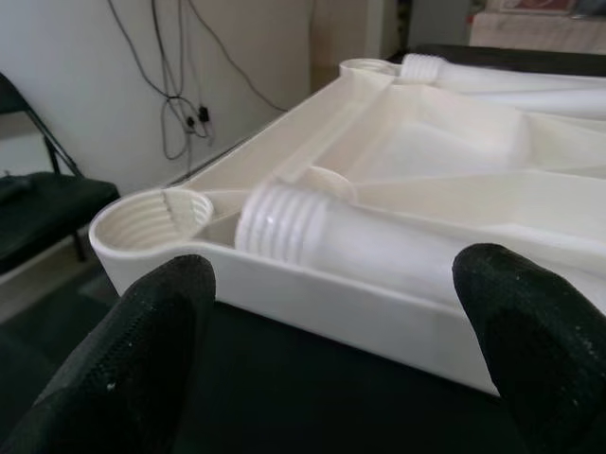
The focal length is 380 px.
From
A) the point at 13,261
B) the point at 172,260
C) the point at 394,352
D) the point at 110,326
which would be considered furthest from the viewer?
the point at 13,261

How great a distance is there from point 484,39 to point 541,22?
0.133 metres

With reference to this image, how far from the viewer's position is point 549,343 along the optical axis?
6.6 cm

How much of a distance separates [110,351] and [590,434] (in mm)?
78

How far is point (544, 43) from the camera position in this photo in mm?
1010

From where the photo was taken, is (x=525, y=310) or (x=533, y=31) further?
(x=533, y=31)

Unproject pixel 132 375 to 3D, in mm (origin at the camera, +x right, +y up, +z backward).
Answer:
(-28, -24, -62)

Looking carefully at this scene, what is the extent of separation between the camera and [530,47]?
102.4cm

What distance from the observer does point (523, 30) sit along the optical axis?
101.6 cm

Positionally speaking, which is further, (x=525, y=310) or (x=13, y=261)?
(x=13, y=261)

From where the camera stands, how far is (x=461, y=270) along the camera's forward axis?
0.321ft

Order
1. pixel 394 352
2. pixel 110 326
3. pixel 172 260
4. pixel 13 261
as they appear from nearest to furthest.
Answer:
pixel 110 326, pixel 172 260, pixel 394 352, pixel 13 261

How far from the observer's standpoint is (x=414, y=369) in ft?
0.521

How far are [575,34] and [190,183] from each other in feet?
3.822

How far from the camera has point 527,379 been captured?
0.071 meters

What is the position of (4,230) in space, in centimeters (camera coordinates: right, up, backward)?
(-70.2, -1.7, -89.1)

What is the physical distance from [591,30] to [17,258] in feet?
4.896

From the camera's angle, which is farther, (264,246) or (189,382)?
(264,246)

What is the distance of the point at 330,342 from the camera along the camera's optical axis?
17.4 cm

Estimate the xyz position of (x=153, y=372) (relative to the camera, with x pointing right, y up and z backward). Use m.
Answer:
(-0.026, -0.026, -0.067)

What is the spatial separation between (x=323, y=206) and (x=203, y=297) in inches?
3.29

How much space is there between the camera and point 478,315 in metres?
0.089
